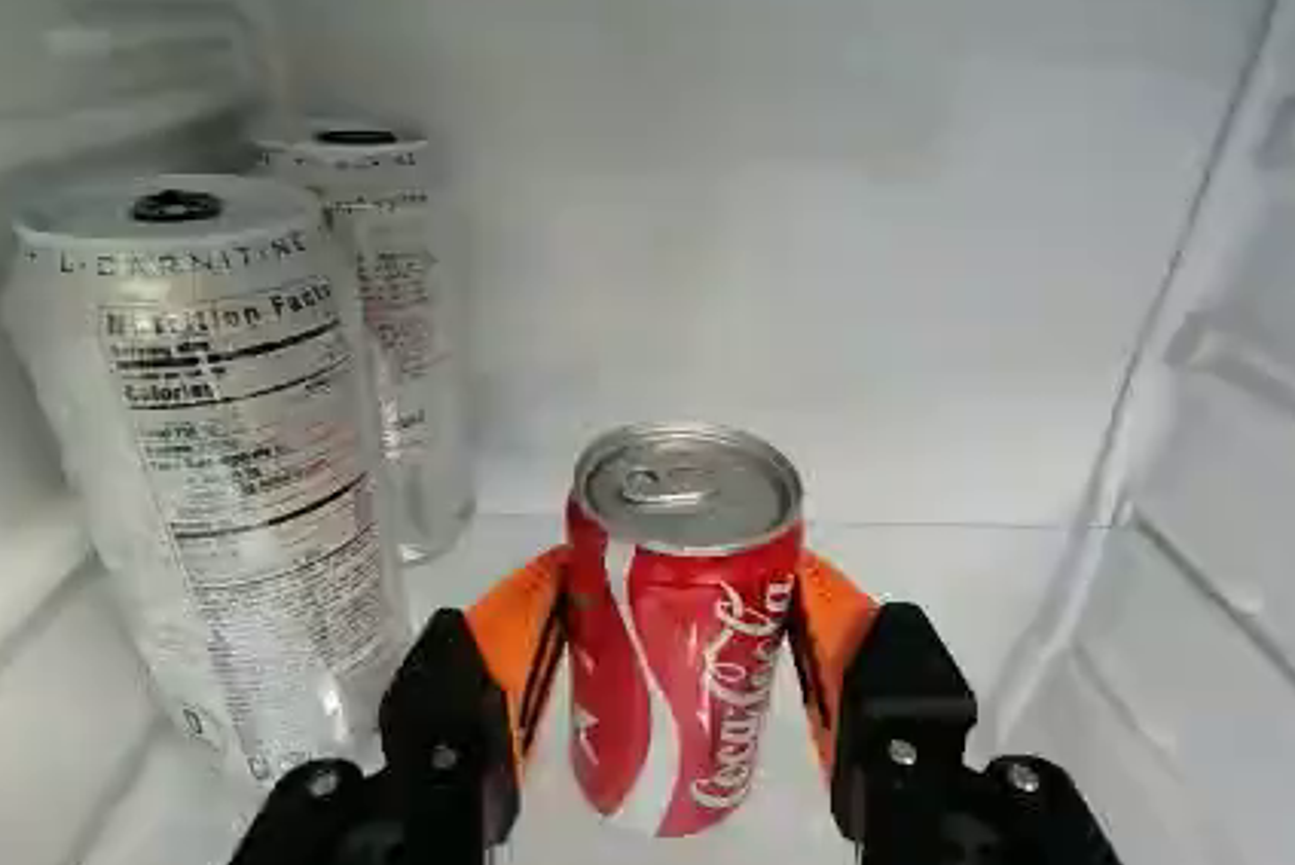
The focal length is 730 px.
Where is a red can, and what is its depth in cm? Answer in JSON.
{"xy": [679, 710], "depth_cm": 17.7}
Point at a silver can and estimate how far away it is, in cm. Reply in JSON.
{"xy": [175, 307], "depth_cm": 13.5}
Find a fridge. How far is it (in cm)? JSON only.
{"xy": [1064, 114], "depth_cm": 28.5}
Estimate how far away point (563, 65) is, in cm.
26.8
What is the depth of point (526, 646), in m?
0.155
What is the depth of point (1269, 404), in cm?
28.1
